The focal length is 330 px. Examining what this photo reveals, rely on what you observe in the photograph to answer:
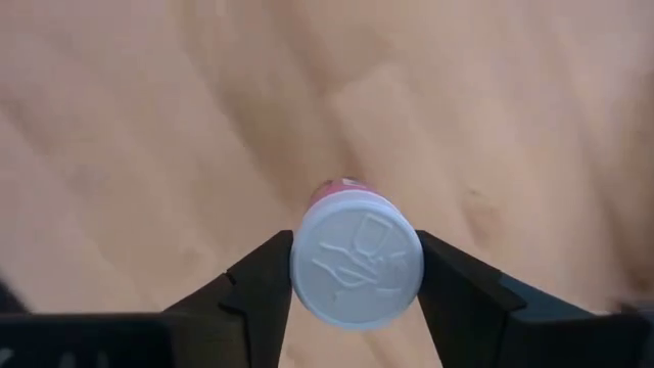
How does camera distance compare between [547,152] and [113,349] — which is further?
[547,152]

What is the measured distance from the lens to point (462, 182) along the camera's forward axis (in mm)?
195

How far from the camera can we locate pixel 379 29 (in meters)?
0.175

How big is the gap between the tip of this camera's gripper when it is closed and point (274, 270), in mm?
38

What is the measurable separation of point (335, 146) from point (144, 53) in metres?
0.108

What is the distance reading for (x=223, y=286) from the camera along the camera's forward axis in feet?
0.221

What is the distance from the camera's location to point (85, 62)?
164 mm

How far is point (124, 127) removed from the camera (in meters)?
0.171

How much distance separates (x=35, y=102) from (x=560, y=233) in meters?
0.305

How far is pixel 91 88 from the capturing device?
0.546 feet

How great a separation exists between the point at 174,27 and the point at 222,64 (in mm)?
29

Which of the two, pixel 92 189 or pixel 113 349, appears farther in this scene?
pixel 92 189

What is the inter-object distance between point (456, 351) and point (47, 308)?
8.49 inches

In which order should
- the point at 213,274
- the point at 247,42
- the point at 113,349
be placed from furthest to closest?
the point at 213,274 → the point at 247,42 → the point at 113,349

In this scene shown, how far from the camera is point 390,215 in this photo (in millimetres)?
92

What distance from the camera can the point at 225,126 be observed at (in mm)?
176

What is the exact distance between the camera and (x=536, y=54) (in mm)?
186

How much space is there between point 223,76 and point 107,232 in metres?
0.105

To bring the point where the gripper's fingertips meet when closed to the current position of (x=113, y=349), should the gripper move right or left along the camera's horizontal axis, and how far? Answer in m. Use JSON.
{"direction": "left", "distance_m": 0.033}

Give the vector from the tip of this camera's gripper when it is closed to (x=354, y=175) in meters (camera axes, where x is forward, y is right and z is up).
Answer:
(0.078, 0.006, 0.025)

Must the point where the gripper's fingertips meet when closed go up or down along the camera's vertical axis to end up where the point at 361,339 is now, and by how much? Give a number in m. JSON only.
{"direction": "down", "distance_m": 0.077}

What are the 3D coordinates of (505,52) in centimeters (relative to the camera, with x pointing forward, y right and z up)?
(18.4, 10.1, 7.4)

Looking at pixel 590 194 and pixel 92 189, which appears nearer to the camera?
pixel 92 189

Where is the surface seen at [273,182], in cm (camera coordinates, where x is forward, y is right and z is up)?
(18.4, -2.8, 0.2)

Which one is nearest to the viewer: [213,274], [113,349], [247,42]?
[113,349]

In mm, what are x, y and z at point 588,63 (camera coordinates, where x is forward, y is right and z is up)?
(189, 152, 70)

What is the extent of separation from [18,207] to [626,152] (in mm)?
348
